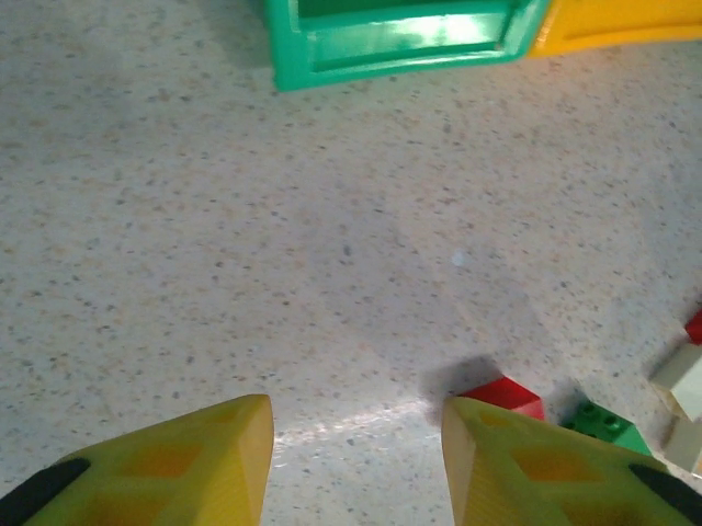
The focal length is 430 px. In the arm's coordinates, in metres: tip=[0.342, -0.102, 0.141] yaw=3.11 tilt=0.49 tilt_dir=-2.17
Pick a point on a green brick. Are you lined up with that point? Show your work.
Green brick: at (602, 425)
Spot straight below the gripper: (289, 312)
Error right in the picture ≈ 0.180 m
Error up in the picture ≈ -0.072 m
Picture right, in the arm's axes = (cos(yaw), sin(yaw)) = (cos(3.11), sin(3.11)) = (-1.000, 0.032)
Picture up, in the arm's axes = (-sin(yaw), cos(yaw)) = (-0.032, -1.000)
Move = error right × picture right + error up × picture up = 0.180 × (-1.000, 0.032) + (-0.072) × (-0.032, -1.000) = (-0.178, 0.078) m
Goal = tip + move = (0.342, -0.102) + (-0.178, 0.078) = (0.164, -0.024) m
Distance to move = √((-0.178)² + 0.078²) = 0.194 m
Lined up (within 0.02 m)? 0.194 ≥ 0.02, so no
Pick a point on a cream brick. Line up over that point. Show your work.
Cream brick: at (686, 384)
Spot straight below the gripper: (289, 312)
Error right in the picture ≈ 0.248 m
Error up in the picture ≈ -0.055 m
Picture right, in the arm's axes = (cos(yaw), sin(yaw)) = (cos(3.11), sin(3.11)) = (-1.000, 0.032)
Picture up, in the arm's axes = (-sin(yaw), cos(yaw)) = (-0.032, -1.000)
Move = error right × picture right + error up × picture up = 0.248 × (-1.000, 0.032) + (-0.055) × (-0.032, -1.000) = (-0.246, 0.063) m
Goal = tip + move = (0.342, -0.102) + (-0.246, 0.063) = (0.096, -0.039) m
Distance to move = √((-0.246)² + 0.063²) = 0.254 m
Lined up to begin with (within 0.02 m)? 0.254 ≥ 0.02, so no
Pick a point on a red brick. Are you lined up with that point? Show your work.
Red brick: at (504, 398)
Spot straight below the gripper: (289, 312)
Error right in the picture ≈ 0.115 m
Error up in the picture ≈ -0.050 m
Picture right, in the arm's axes = (cos(yaw), sin(yaw)) = (cos(3.11), sin(3.11)) = (-1.000, 0.032)
Picture up, in the arm's axes = (-sin(yaw), cos(yaw)) = (-0.032, -1.000)
Move = error right × picture right + error up × picture up = 0.115 × (-1.000, 0.032) + (-0.050) × (-0.032, -1.000) = (-0.113, 0.054) m
Goal = tip + move = (0.342, -0.102) + (-0.113, 0.054) = (0.229, -0.048) m
Distance to move = √((-0.113)² + 0.054²) = 0.125 m
Lined up (within 0.02 m)? 0.125 ≥ 0.02, so no
